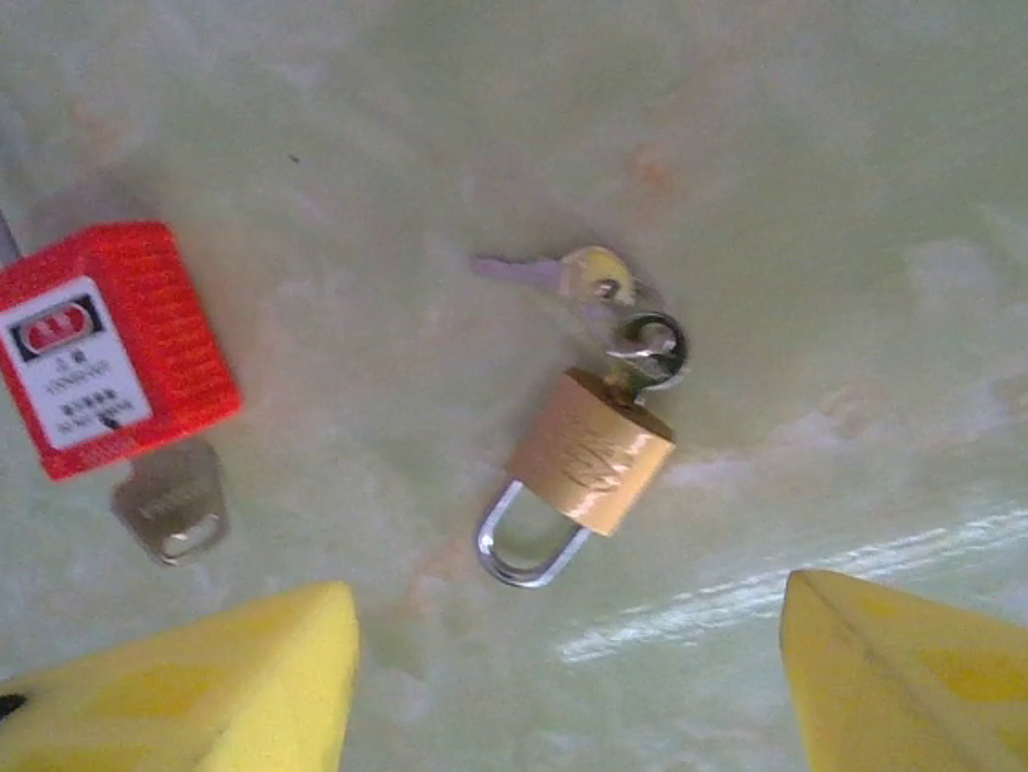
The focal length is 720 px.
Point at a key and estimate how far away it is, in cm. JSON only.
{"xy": [171, 507], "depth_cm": 15.5}
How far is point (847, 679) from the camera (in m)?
0.072
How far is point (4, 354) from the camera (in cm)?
14.6
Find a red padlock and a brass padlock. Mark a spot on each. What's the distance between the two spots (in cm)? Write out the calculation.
Red padlock: pixel (103, 352), depth ~ 14.1 cm
Brass padlock: pixel (594, 452), depth ~ 13.7 cm
Gap in the image plane ~ 10.0 cm
Depth gap = 14.1 - 13.7 = 0.4 cm
Total distance = sqrt(gap in the image plane**2 + depth gap**2) = sqrt(10.0**2 + 0.4**2) = 10.0 cm
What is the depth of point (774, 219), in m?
0.131
